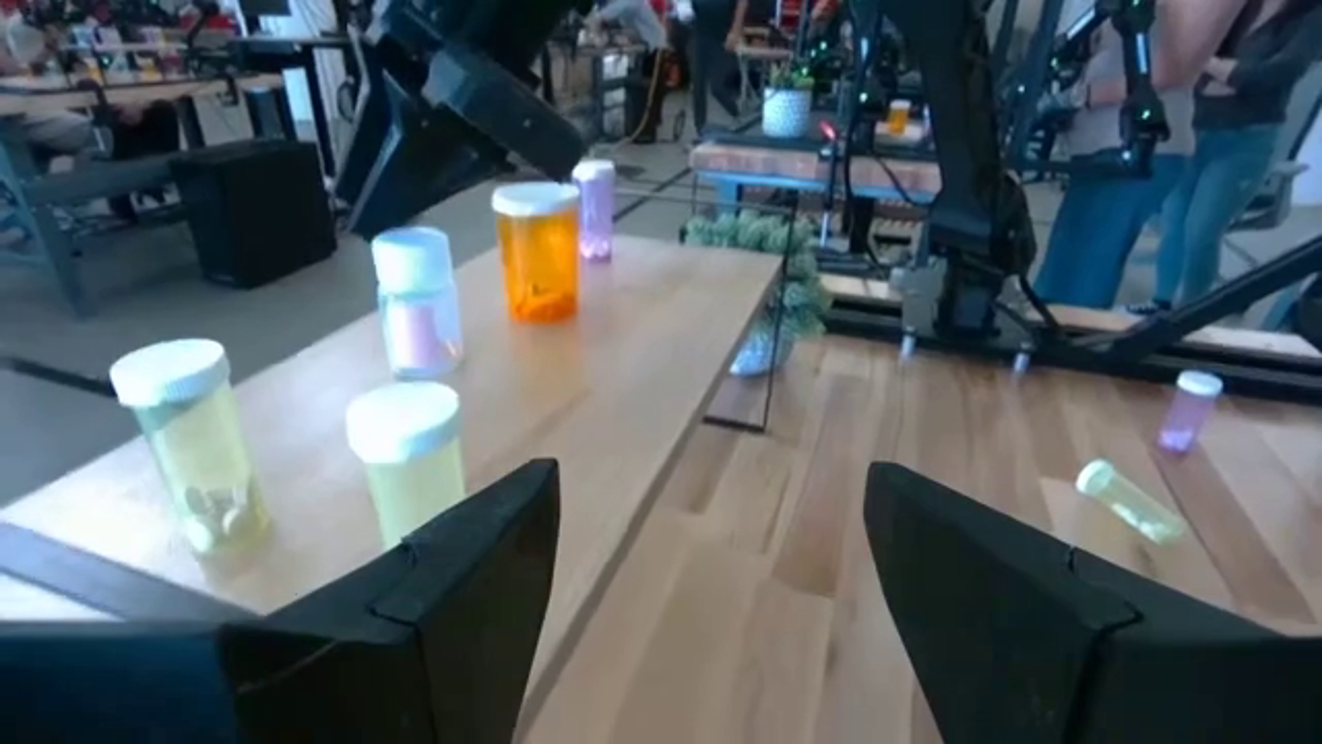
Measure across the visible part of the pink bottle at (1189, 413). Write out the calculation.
Real span: about 6.5 cm
Opposite edges: (1177, 451), (1203, 372)
Apparent span = sqrt((1203 - 1177)^2 + (451 - 372)^2) = 83 px
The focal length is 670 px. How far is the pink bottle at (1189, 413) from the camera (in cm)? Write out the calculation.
Distance = focal length * real span / apparent span = 670 * 6.5 / 83 = 52.5 cm
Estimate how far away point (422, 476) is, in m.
0.169
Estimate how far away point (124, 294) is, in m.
3.000
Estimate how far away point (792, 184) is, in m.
1.714
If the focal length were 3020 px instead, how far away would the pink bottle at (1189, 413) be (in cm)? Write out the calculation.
Distance = focal length * real span / apparent span = 3020 * 6.5 / 83 = 236.5 cm
